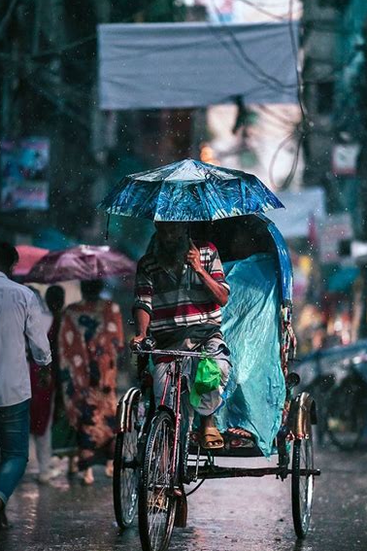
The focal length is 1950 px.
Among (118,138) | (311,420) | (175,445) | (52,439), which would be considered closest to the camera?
(175,445)

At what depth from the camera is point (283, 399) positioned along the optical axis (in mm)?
12747

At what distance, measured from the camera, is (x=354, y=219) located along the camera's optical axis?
67.7 m

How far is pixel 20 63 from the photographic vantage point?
25.7 m

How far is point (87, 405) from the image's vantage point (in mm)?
18590

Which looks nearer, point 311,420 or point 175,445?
point 175,445

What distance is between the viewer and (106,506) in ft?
51.2

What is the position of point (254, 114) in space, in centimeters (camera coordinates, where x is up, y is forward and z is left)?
(235, 2844, -104)

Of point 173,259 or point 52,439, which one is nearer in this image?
point 173,259

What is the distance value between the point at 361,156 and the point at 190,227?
31.4m

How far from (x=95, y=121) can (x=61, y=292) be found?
27.8 meters

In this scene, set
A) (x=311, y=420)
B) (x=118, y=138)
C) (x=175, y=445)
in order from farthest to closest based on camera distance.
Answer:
(x=118, y=138)
(x=311, y=420)
(x=175, y=445)

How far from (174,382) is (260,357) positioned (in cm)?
123

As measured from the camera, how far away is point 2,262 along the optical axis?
42.5ft

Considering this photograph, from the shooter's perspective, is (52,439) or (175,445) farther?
(52,439)

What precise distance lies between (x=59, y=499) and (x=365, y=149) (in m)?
27.2

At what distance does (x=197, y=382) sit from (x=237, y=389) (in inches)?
34.8

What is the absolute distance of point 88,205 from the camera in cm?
4083

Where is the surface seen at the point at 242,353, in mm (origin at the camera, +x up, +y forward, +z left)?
(-506, 12707, -383)

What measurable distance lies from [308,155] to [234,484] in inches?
501

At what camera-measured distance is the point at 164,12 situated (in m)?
35.8

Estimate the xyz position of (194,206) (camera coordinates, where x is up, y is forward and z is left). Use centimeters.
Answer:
(41, 1170, -7)

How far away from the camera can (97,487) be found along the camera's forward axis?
18.1 metres
